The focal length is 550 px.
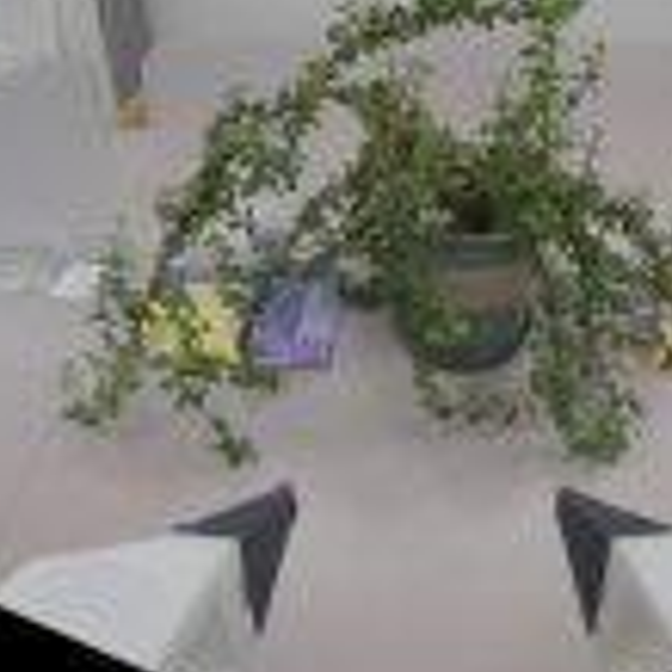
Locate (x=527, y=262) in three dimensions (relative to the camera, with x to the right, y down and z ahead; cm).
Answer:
(17.5, -6.5, 47.0)

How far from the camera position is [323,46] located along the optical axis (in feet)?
1.78

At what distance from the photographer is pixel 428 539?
0.42 meters

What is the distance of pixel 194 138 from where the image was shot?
64.1cm

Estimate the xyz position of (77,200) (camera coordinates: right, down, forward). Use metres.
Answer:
(-0.423, -0.198, 0.776)

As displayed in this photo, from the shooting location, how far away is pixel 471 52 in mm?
515

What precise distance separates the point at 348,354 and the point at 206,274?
261 mm

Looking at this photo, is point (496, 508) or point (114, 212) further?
point (114, 212)

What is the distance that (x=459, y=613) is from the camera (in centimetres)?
36.3

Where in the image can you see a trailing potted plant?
(465,218)

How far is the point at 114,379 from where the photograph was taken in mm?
492

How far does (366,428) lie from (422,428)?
0.05 metres

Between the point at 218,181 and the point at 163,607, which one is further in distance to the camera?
the point at 218,181

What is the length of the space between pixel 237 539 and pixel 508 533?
1.174 feet

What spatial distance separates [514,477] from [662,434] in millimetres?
160

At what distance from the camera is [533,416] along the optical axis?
497mm

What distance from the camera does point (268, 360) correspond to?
1.943 ft

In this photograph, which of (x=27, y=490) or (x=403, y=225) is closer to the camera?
(x=403, y=225)
